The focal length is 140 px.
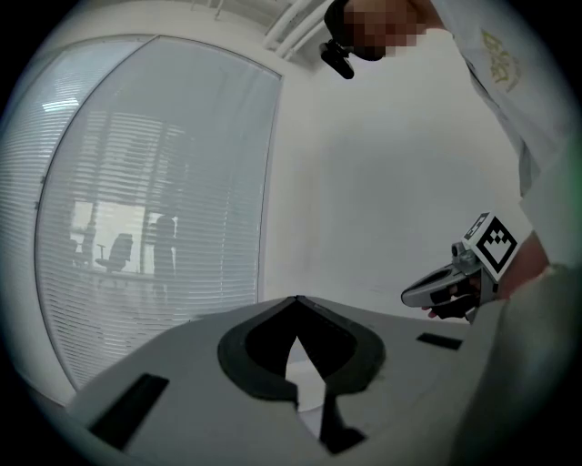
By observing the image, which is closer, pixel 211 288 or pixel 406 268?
pixel 406 268

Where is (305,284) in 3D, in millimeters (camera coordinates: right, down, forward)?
(70, 287, 721)

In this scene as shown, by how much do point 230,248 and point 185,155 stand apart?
42.6 cm

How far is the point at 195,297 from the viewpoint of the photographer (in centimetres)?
43.1

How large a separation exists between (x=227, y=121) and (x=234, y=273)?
706 mm

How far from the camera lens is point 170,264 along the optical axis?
1.276 ft

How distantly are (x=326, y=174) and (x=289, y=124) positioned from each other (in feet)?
1.369

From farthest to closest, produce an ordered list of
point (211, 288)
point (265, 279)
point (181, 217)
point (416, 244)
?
1. point (265, 279)
2. point (211, 288)
3. point (181, 217)
4. point (416, 244)

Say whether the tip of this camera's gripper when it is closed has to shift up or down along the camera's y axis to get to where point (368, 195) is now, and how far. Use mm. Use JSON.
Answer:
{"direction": "up", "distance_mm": 207}

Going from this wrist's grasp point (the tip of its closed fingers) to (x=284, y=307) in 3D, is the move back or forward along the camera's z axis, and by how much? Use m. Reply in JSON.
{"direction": "back", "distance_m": 0.020}

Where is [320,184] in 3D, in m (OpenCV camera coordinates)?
(0.160, -0.272, 0.747)

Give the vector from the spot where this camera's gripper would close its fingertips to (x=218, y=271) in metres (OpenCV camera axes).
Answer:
(-0.299, 0.104, 0.384)

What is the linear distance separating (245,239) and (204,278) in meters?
0.225

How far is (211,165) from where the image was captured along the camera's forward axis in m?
0.485

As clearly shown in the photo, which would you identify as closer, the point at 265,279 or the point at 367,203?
the point at 367,203

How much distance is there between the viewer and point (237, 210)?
55.2 centimetres

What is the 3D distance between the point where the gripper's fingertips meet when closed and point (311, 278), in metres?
0.657

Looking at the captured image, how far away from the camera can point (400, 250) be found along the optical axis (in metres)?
0.401

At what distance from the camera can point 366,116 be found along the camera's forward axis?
525 mm

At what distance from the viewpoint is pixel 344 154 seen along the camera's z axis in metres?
0.631

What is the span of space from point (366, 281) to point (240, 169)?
710 mm

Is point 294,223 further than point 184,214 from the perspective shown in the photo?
Yes

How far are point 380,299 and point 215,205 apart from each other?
0.730m

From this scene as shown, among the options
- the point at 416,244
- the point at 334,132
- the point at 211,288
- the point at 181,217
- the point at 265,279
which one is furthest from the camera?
the point at 334,132

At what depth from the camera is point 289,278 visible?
2.183 feet

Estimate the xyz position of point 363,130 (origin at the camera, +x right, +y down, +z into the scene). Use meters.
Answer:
(0.350, -0.502, 0.542)

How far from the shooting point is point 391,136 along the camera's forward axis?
0.436m
